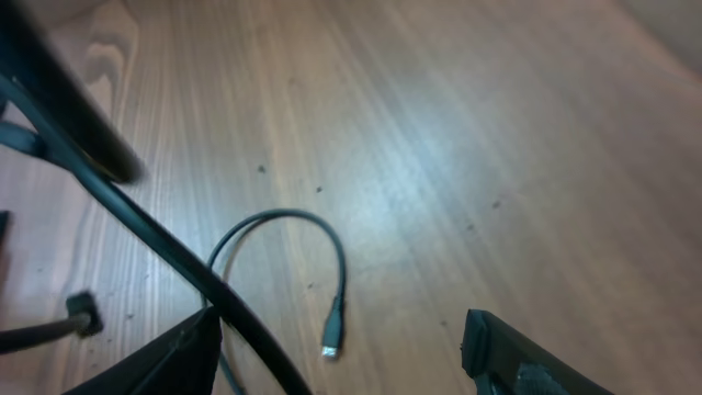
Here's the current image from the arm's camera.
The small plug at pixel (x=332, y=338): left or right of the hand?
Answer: Left
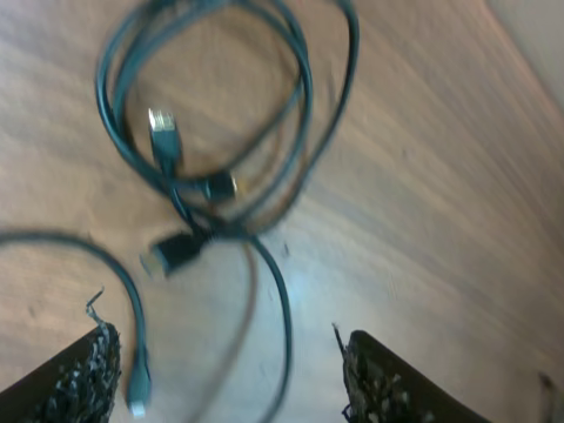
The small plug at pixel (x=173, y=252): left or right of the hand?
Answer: Left
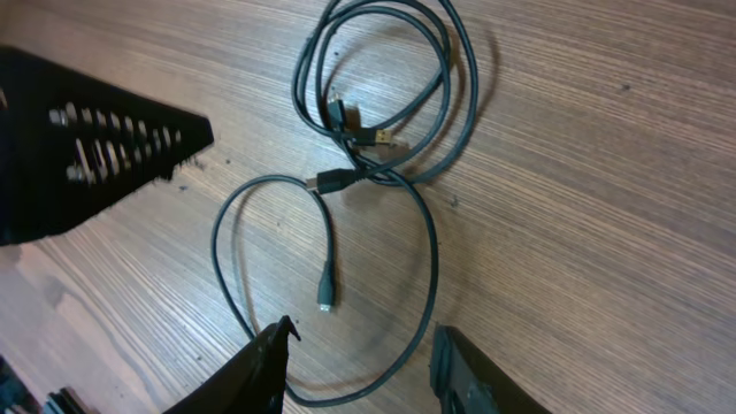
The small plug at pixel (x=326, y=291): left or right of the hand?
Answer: Left
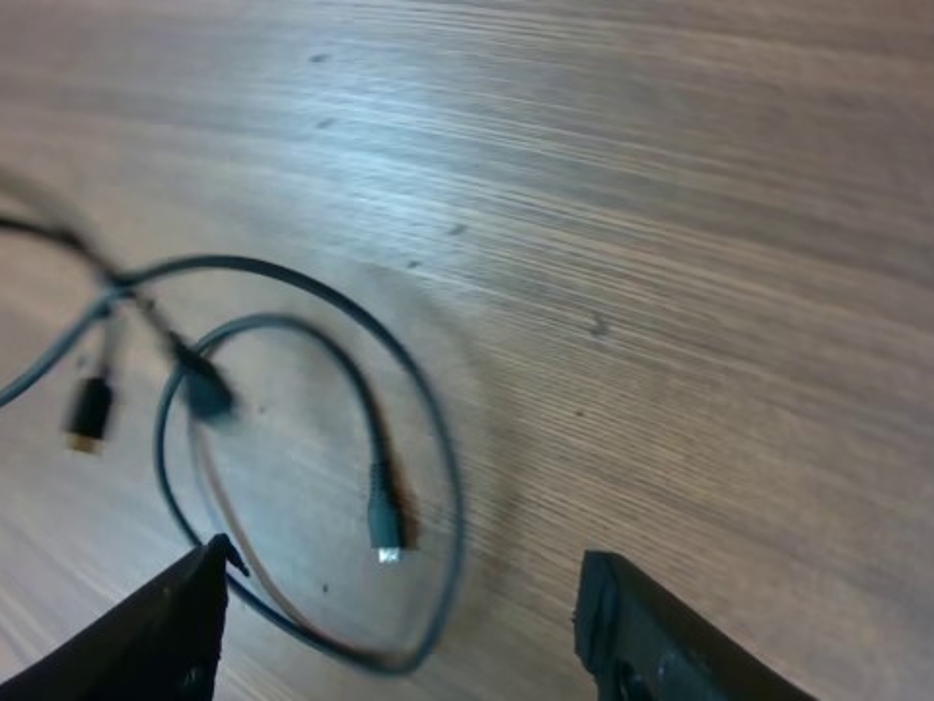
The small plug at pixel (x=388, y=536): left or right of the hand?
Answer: Left
